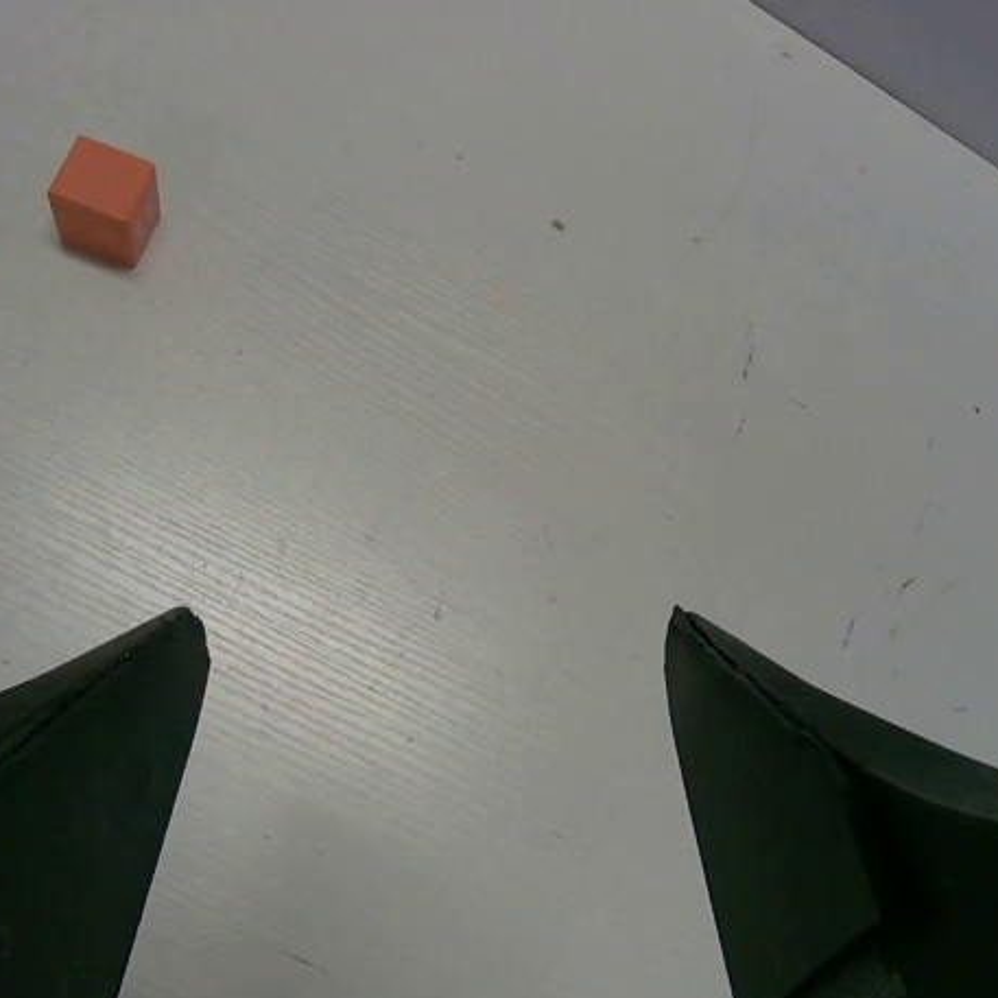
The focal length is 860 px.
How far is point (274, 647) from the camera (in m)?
0.309
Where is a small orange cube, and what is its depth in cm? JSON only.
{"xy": [103, 195], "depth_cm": 31.2}
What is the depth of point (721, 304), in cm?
41.6
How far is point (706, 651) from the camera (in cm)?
12.6
